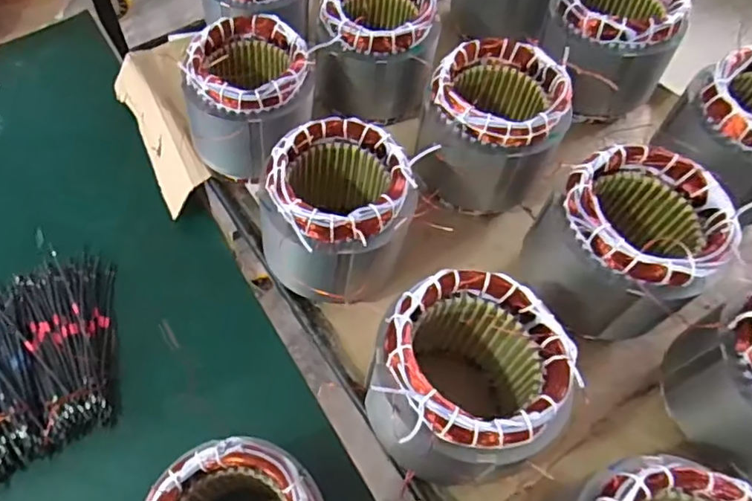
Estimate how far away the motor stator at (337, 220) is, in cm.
59.6
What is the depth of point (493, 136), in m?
0.592
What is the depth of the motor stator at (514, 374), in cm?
48.5
